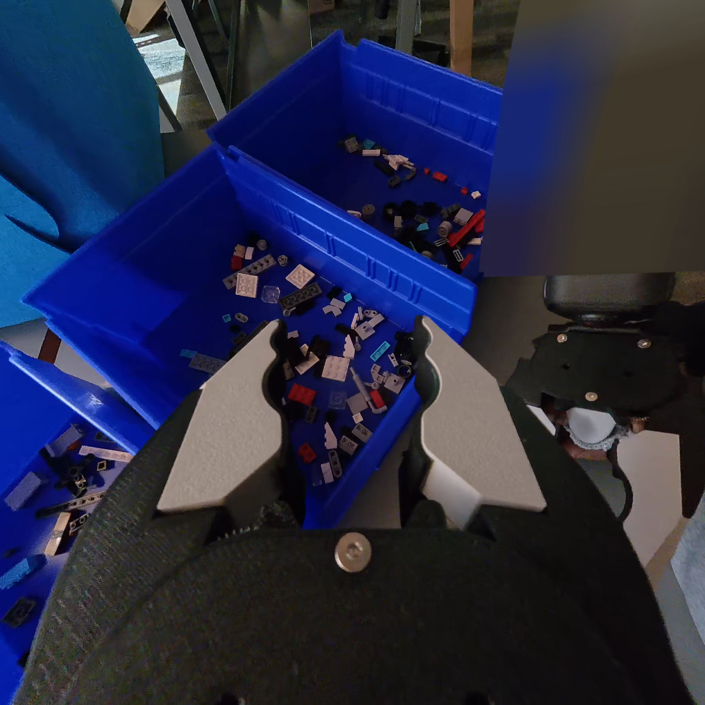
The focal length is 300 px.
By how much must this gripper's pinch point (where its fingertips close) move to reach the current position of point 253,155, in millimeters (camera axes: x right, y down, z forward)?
(-112, -207, 182)

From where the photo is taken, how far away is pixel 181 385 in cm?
29.9

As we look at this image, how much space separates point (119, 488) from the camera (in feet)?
0.21

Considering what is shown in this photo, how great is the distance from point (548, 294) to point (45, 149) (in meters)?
0.33

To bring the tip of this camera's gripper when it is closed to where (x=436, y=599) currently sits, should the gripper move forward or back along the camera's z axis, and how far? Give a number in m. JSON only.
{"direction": "back", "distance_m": 0.107}

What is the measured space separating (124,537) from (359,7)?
301.1 cm

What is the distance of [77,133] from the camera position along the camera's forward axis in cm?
21.2

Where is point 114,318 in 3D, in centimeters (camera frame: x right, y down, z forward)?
(-23.3, -3.3, 29.0)

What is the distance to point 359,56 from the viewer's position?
0.34 m

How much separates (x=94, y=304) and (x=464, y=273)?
1.129ft

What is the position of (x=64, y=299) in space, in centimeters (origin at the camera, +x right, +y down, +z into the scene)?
(-24.2, -4.5, 24.9)

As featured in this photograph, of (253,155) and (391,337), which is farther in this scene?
(253,155)

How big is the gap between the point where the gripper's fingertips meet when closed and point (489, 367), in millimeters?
205

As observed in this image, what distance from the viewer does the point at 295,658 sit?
0.04 metres

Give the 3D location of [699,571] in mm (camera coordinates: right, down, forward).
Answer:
(269, 170, 229)

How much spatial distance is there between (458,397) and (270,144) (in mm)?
382

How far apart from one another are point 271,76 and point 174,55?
130.2cm

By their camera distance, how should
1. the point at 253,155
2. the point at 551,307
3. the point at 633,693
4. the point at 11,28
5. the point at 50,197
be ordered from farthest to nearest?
the point at 253,155
the point at 50,197
the point at 11,28
the point at 551,307
the point at 633,693

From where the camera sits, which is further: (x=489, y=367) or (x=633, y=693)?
(x=489, y=367)

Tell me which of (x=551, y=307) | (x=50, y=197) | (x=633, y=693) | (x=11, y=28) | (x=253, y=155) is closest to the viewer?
(x=633, y=693)

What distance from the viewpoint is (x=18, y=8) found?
18.8 cm

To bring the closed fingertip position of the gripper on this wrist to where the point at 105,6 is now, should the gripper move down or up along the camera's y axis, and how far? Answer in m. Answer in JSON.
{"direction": "up", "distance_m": 0.376}

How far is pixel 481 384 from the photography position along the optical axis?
93mm

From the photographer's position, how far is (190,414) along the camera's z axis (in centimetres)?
8.2

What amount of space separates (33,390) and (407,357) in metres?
0.33

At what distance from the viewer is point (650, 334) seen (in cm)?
17.6
